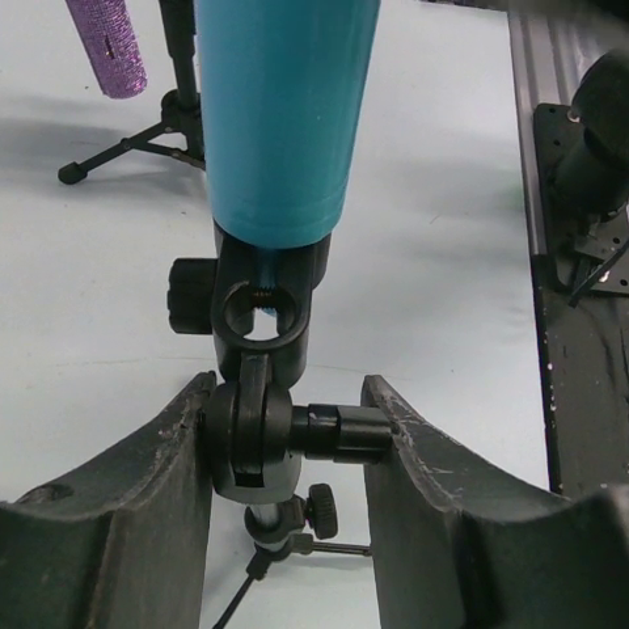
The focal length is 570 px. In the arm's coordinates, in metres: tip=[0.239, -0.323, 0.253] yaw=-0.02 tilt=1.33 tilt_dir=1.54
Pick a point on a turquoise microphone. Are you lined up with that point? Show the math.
Turquoise microphone: at (283, 119)
Going straight down, the gripper lands at: (294, 387)
Error right in the image ≈ -0.003 m
Error up in the image ≈ 0.025 m
Image right, in the arm's axes = (cos(yaw), sin(yaw)) = (cos(-0.02), sin(-0.02)) = (1.000, -0.020)
Image up, in the arm's axes = (-sin(yaw), cos(yaw)) = (0.020, 1.000)
Move = error right · image right + error up · image up = -0.003 · (1.000, -0.020) + 0.025 · (0.020, 1.000) = (-0.003, 0.025) m
New position = tip + move = (0.239, -0.323) + (-0.003, 0.025) = (0.236, -0.298) m
Distance to move = √((-0.003)² + 0.025²) = 0.025 m
Lined up (within 0.02 m)? 0.025 ≥ 0.02, so no
